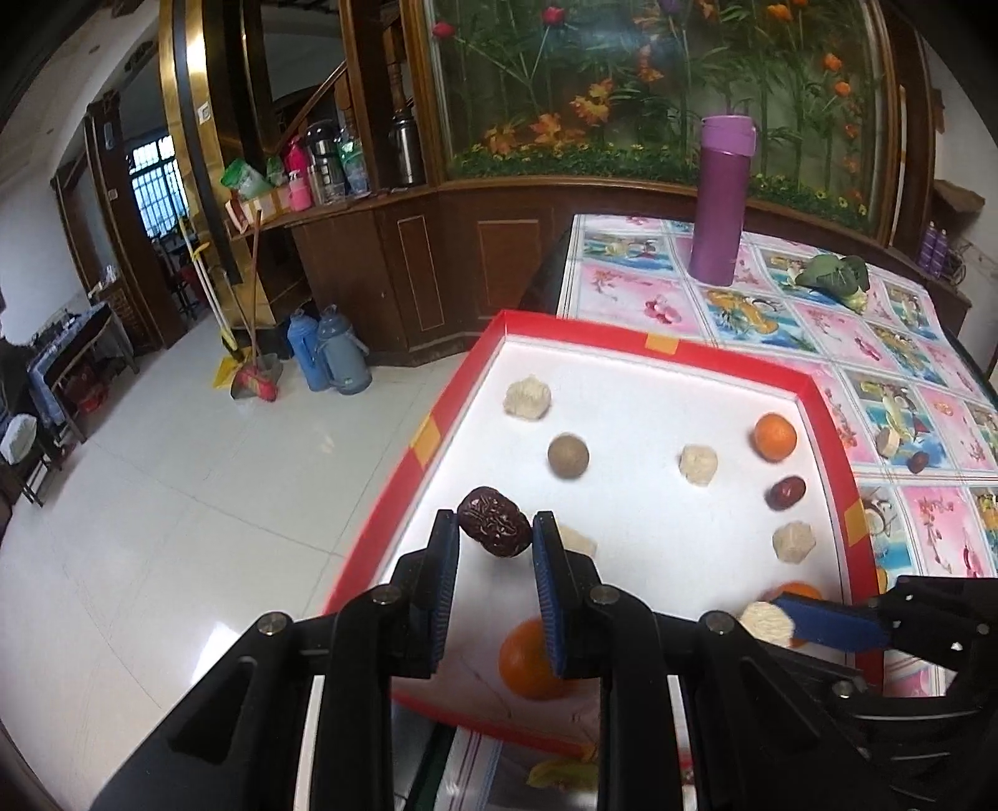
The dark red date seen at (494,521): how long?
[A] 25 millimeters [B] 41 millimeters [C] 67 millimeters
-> [A]
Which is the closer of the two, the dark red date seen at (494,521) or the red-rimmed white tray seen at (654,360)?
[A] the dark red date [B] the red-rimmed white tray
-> [A]
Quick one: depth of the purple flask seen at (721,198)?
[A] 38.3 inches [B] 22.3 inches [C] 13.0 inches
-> [C]
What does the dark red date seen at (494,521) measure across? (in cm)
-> 1.7 centimeters
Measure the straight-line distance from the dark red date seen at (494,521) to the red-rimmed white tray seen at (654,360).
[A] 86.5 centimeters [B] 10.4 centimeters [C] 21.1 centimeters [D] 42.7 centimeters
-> [C]
